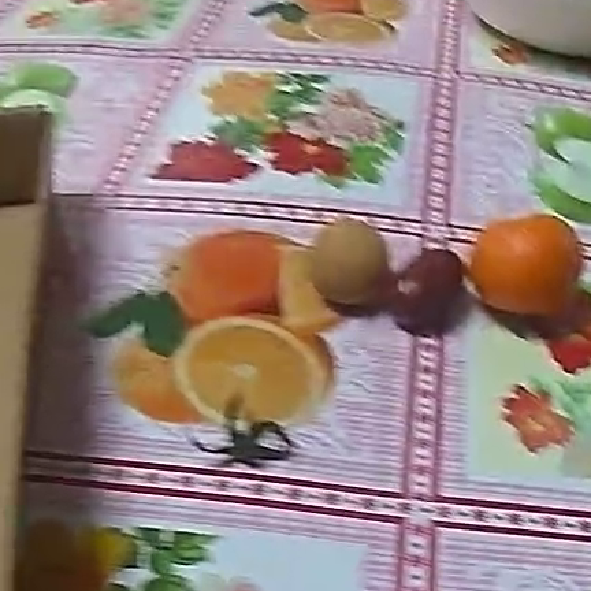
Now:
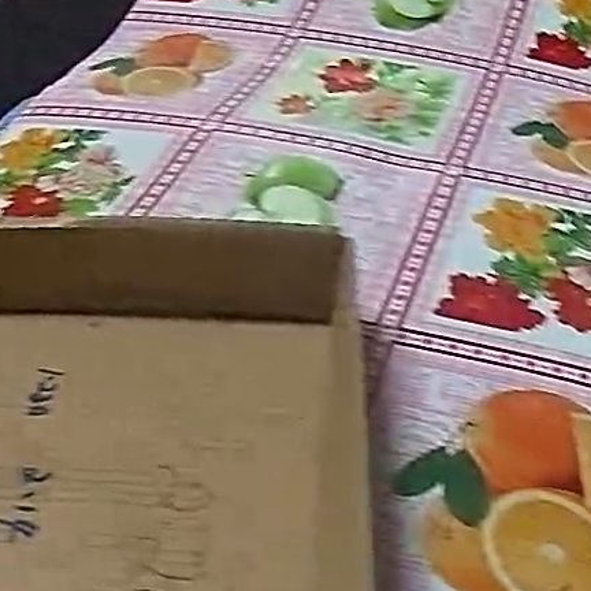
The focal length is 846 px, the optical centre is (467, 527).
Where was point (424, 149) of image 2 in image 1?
[161, 40]
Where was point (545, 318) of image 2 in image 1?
[260, 167]
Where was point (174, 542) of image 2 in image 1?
out of view
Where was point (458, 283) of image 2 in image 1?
[178, 149]
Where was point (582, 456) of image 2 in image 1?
[282, 282]
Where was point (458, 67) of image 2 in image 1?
out of view
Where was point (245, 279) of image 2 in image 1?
out of view
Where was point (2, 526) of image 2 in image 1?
out of view
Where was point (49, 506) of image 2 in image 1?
out of view
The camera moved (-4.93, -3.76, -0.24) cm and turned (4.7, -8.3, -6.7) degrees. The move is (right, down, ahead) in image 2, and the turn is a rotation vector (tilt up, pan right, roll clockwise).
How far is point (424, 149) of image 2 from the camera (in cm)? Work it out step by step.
Match in image 1: (161, 40)
Lens distortion: too large to triangulate
Depth ≈ 37.6 cm
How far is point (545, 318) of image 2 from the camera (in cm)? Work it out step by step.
Match in image 1: (260, 167)
Lens distortion: too large to triangulate
Depth ≈ 31.0 cm
